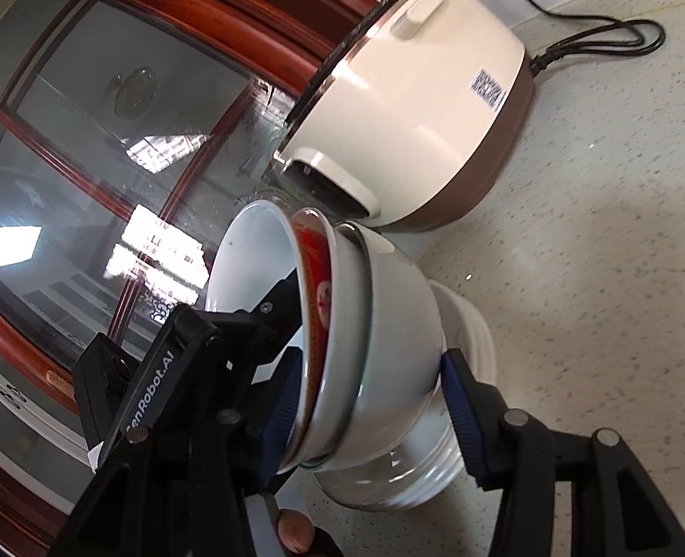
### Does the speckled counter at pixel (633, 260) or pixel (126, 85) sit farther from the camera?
pixel (126, 85)

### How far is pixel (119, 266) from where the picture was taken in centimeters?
roughly 44.0 cm

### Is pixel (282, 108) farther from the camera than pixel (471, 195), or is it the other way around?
pixel (282, 108)

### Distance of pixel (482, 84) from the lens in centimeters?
roughly 20.2 cm

